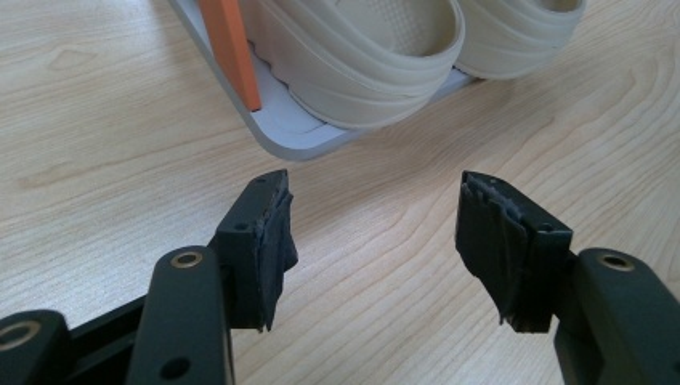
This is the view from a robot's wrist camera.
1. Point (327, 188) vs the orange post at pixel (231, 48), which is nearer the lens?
the orange post at pixel (231, 48)
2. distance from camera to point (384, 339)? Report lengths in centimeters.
16.1 centimeters
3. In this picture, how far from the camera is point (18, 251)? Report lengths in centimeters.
13.5 centimeters
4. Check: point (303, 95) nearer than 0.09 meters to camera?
no
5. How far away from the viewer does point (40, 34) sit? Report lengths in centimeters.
17.4 centimeters
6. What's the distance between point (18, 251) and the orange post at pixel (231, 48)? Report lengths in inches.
4.7 inches
